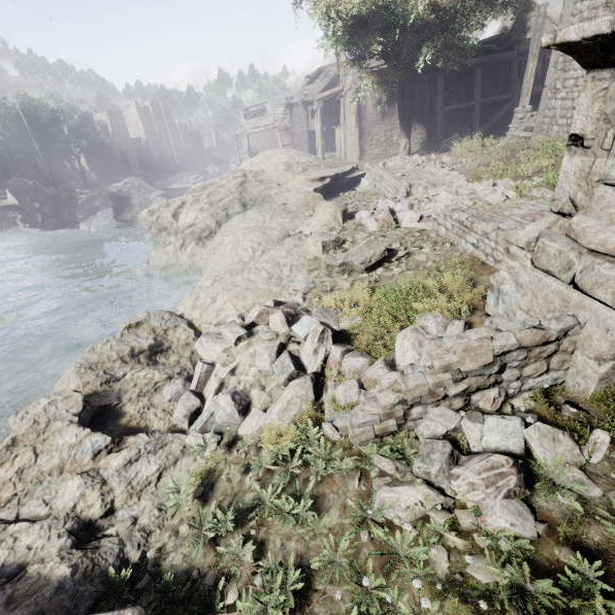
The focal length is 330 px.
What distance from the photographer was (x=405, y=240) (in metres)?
7.03

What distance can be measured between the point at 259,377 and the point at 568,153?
4.39 metres

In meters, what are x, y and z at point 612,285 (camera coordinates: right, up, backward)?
(2.26, 0.17, -2.49)

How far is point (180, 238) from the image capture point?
13248mm

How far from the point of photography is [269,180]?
645 inches

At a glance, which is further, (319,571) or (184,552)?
(184,552)

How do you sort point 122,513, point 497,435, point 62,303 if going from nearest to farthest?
point 497,435 < point 122,513 < point 62,303

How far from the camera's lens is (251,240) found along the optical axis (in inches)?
380

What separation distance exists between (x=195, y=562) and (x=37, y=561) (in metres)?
1.68

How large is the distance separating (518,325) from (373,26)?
49.6ft

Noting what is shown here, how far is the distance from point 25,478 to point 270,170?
625 inches

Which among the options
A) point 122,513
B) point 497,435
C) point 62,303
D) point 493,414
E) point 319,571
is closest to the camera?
point 319,571

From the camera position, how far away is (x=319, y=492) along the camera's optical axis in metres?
3.02

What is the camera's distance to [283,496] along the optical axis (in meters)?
2.99

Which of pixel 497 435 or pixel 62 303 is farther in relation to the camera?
pixel 62 303

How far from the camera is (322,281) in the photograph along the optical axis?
21.9 feet

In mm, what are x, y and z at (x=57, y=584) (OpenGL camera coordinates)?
(-2339, -2585, -3074)

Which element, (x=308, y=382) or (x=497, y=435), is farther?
(x=308, y=382)

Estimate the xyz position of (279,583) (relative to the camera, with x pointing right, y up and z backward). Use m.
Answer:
(-0.21, -1.99, -2.41)

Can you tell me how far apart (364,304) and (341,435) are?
237cm

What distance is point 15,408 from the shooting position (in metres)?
7.52

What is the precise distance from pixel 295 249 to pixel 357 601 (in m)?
7.23

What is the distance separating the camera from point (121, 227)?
28.0 m
